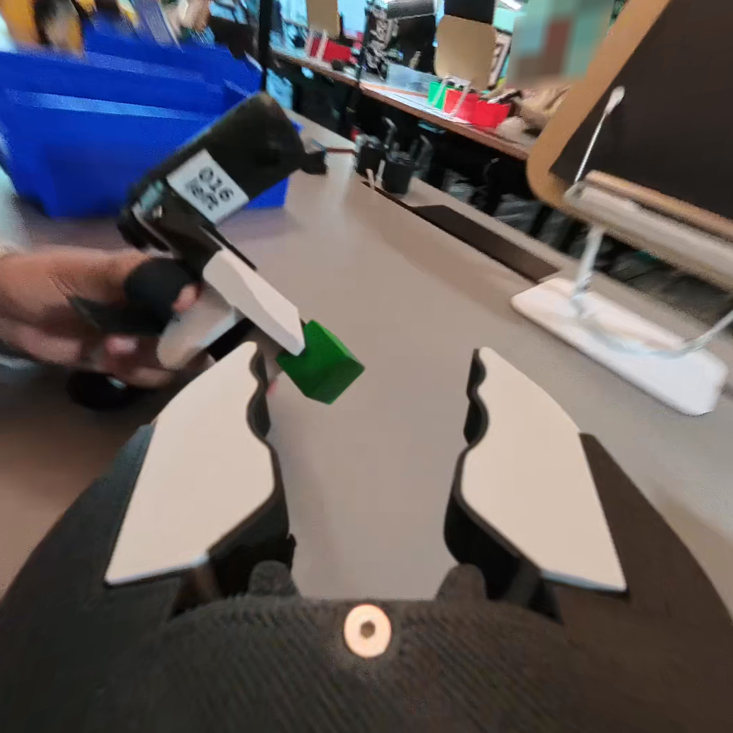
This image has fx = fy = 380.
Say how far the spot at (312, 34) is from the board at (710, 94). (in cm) Approx. 286.0 cm.
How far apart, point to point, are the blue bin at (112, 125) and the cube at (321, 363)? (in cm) Approx. 35.7 cm.
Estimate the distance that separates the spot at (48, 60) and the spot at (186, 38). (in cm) Approx. 39.8 cm.
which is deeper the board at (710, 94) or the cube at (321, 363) The board.
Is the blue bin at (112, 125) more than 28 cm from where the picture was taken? Yes.
